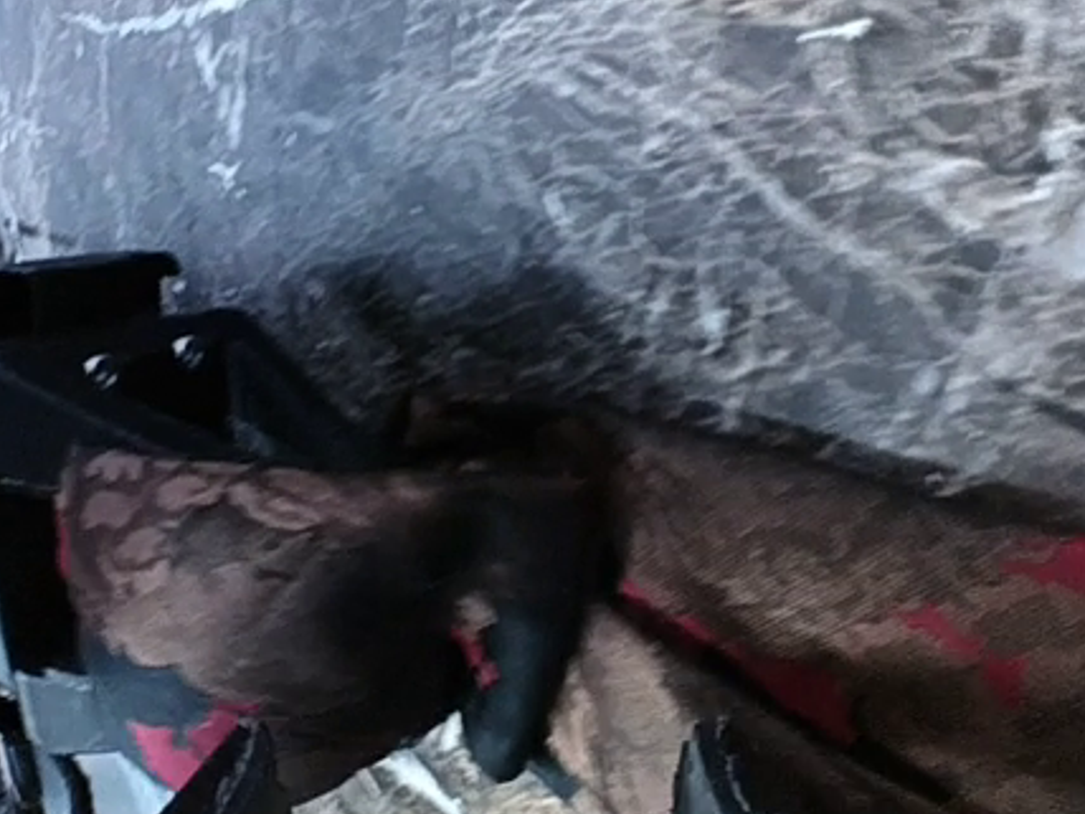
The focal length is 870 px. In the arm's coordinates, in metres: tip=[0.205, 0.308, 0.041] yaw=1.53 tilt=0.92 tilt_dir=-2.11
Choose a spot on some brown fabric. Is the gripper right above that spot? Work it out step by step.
Brown fabric: pixel (1073, 718)
Where the gripper would land: (625, 697)
Gap right in the picture ≈ 0.059 m
Gap up in the picture ≈ 0.012 m (measured in the arm's xy plane; from this camera angle, the point appears below the landing spot)
Picture right, in the arm's axes = (cos(yaw), sin(yaw)) = (cos(1.53), sin(1.53)) = (0.041, 0.999)
Picture up, in the arm's axes = (-sin(yaw), cos(yaw)) = (-0.999, 0.041)
Move = gap right × picture right + gap up × picture up = 0.059 × (0.041, 0.999) + 0.012 × (-0.999, 0.041) = (-0.010, 0.059) m
Target = tip + move = (0.205, 0.308) + (-0.010, 0.059) = (0.195, 0.367) m
Length of the move = √((-0.010)² + 0.059²) = 0.060 m
Lined up (within 0.02 m)? 0.060 ≥ 0.02, so no
